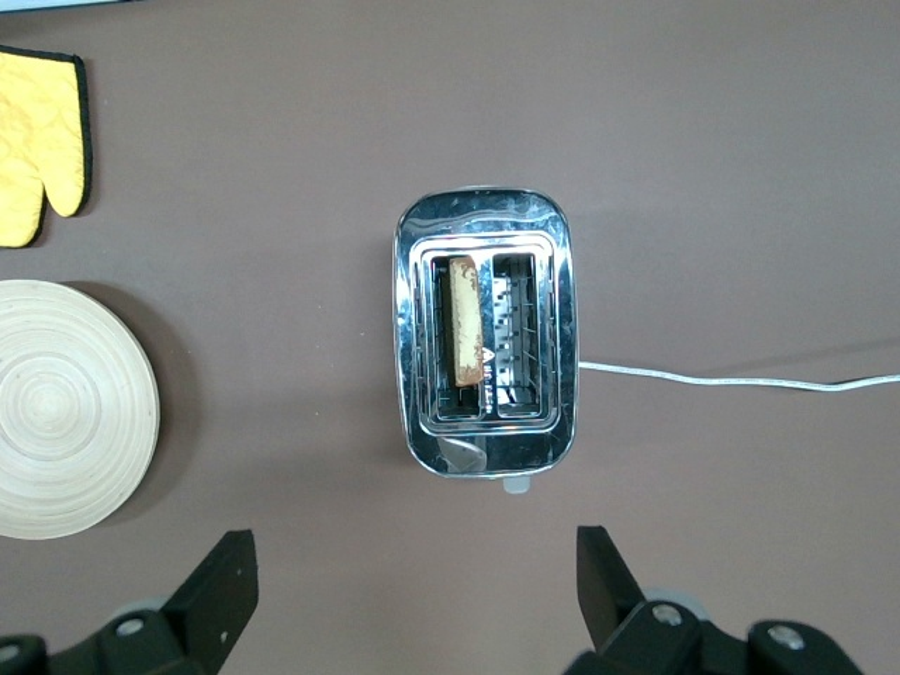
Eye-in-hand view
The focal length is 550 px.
**Question:** How far does the bread sit from the gripper fingertips? Report lengths in cm. Number only.
**Answer:** 29.3

**Question:** how far is the toaster away from the gripper tips
Report lengths in cm. Number only.
**Answer:** 31.0

